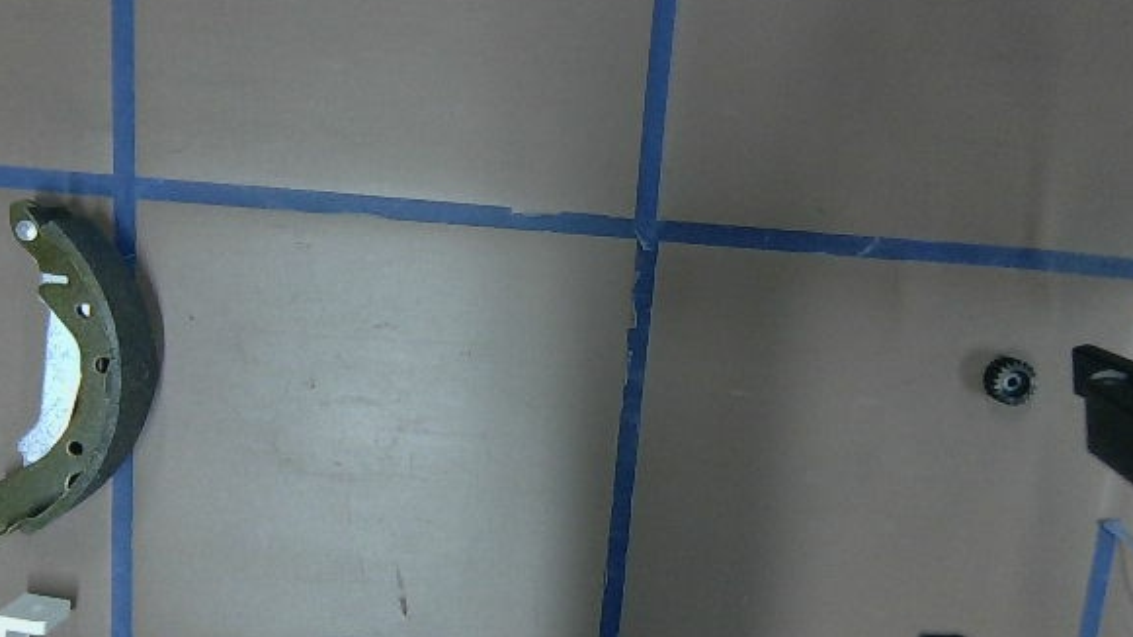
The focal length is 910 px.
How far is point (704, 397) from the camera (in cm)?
43.1
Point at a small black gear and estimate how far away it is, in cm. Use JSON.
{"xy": [1010, 378], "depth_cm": 42.7}
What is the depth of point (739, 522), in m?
0.441
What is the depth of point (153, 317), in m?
0.422
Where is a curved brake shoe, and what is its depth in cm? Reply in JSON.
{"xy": [90, 290], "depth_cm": 39.1}
